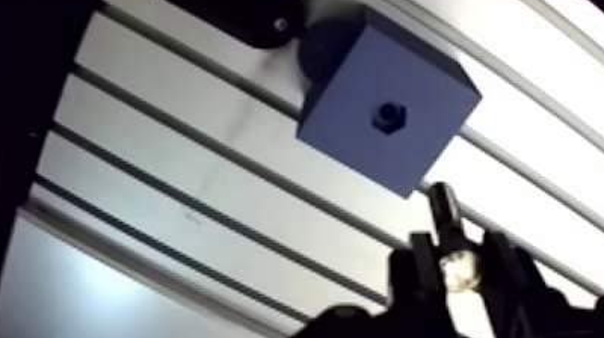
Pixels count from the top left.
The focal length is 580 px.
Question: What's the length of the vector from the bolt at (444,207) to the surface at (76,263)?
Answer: Looks like 34.9 centimeters.

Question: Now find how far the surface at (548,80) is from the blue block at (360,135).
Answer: My estimate is 14.7 centimeters.

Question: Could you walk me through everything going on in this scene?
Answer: A dark gripper at the lower right holds a shiny metal, bolt-like piece. Near it is a blue block with a dark hole in its face, set against a pale surface crossed by parallel dark grooves. A smooth, pale, shiny area fills the lower left corner, and dark shapes sit along the left and top edges.

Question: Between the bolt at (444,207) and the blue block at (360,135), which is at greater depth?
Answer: It's the blue block.

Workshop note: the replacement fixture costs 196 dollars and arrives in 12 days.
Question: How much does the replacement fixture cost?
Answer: The replacement fixture costs 196 dollars.

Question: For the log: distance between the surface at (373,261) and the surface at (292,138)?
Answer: 11.6 centimeters or so.

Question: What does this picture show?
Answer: It shows a gripper holding a small metal, bolt-like part near a blue block with a hole in it, over a pale grooved surface.

